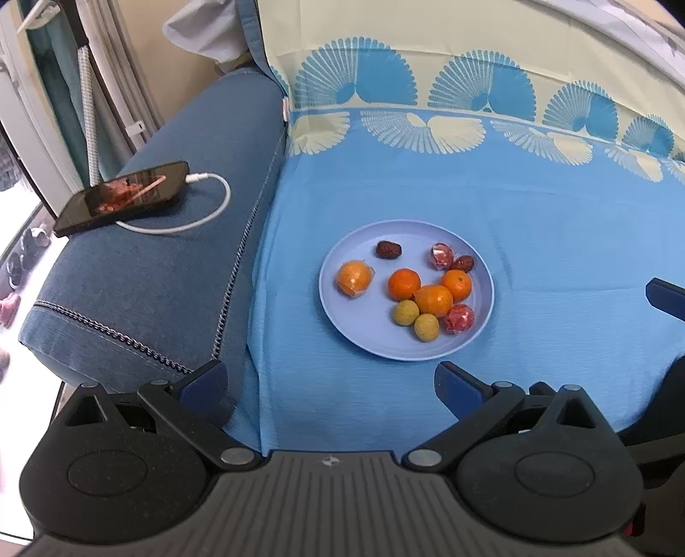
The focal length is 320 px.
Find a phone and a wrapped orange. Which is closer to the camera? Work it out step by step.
Phone: at (122, 197), depth ~ 26.5 cm
Wrapped orange: at (354, 279), depth ~ 34.9 cm
Compare the depths: 26.5 < 34.9
Closer: phone
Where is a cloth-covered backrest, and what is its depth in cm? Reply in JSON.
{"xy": [428, 64], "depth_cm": 54.1}
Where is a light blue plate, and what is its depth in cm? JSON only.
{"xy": [343, 319], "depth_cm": 34.5}
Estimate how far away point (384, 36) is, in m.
0.508
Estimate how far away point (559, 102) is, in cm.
53.2
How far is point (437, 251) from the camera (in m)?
0.371
